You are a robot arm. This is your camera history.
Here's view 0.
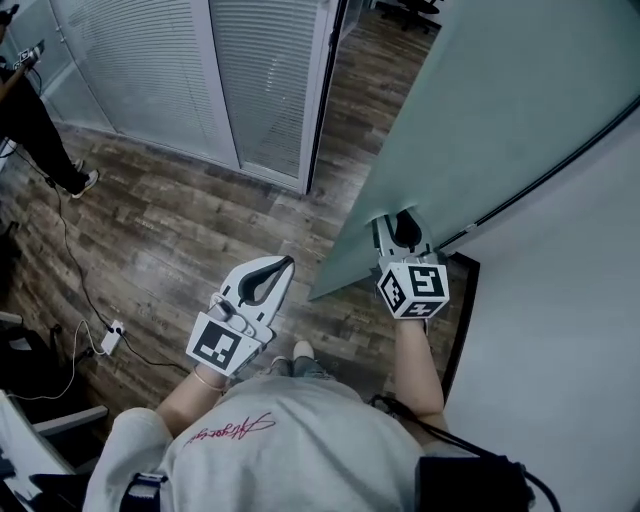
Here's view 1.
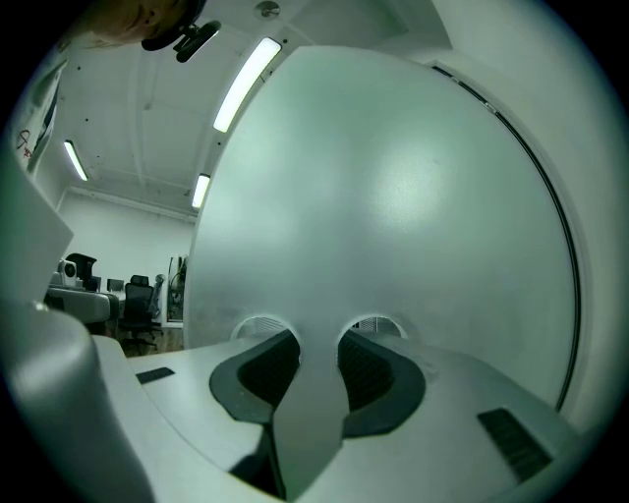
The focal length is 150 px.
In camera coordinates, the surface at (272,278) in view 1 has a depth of one hundred millimetres.
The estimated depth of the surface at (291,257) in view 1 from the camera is one hundred one millimetres.
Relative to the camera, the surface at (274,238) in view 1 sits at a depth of one hundred three millimetres.
